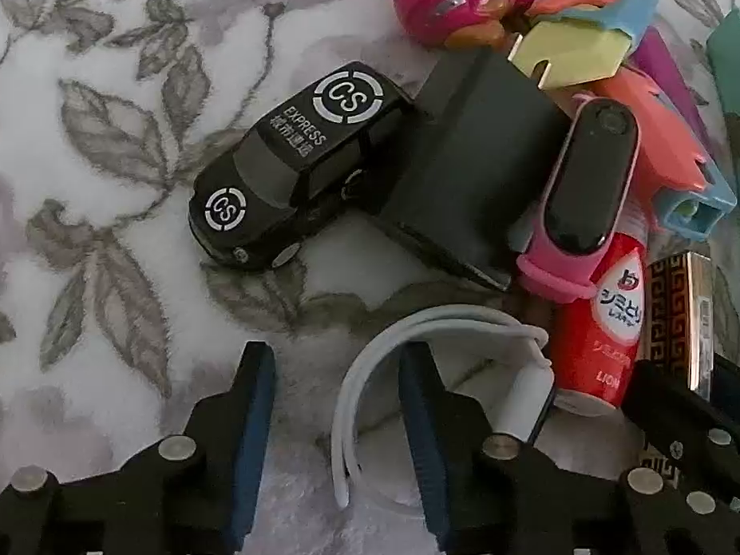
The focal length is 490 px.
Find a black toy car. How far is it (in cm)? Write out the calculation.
Position in the image: (269, 192)
Edges: (207, 251), (389, 80)
Size in the image = sqrt((389 - 207)^2 + (251 - 80)^2) = 250 px
Physical size: about 6.7 cm
Distance from the camera = focal length * physical size / size in the image = 490 * 6.7 / 250 = 13.1 cm
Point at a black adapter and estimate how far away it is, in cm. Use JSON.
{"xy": [468, 163], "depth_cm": 10.8}
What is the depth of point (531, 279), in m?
0.110
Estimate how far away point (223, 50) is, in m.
0.162
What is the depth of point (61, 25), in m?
0.163
